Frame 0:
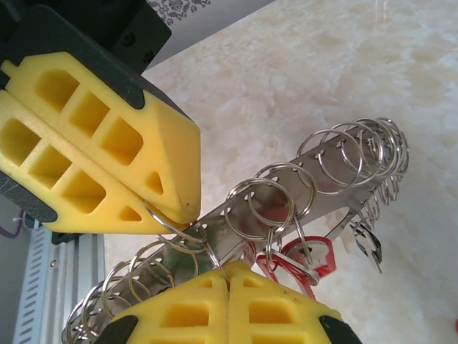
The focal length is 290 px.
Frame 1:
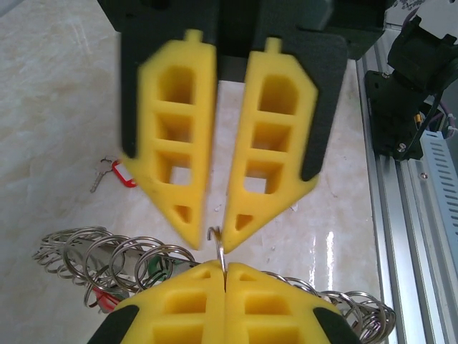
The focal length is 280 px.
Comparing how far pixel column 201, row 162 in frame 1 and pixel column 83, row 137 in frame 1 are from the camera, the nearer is pixel column 201, row 162 in frame 1.
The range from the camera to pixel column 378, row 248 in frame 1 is 34 cm.
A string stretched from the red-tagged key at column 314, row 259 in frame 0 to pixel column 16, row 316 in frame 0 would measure 43 cm.
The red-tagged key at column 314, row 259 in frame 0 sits 11 cm from the camera.
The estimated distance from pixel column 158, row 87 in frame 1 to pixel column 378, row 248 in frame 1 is 35 cm.
